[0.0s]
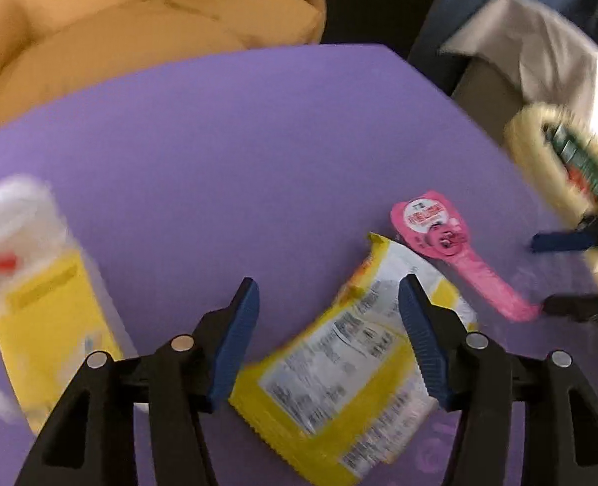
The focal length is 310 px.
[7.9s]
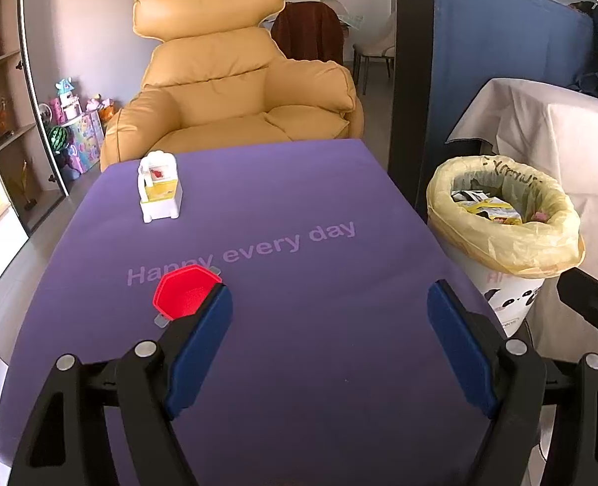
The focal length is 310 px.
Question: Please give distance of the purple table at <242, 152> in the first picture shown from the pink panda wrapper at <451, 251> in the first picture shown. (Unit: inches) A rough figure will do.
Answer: 5

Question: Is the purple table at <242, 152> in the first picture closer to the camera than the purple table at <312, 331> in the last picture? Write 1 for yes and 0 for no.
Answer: 1

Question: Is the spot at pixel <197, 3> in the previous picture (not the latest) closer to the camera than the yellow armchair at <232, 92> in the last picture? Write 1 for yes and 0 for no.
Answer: 1

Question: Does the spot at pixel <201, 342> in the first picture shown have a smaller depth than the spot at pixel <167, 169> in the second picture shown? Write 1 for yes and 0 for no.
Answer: 1

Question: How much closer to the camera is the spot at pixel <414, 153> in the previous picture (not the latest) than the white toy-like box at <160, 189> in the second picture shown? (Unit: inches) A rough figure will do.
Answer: 8

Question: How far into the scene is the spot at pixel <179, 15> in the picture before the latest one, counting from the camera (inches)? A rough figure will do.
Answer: 13

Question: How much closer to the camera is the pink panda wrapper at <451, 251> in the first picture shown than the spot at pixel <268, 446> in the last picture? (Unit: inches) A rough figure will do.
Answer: 2

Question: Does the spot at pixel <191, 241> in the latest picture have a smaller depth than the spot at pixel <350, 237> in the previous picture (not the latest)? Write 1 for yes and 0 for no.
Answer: 0

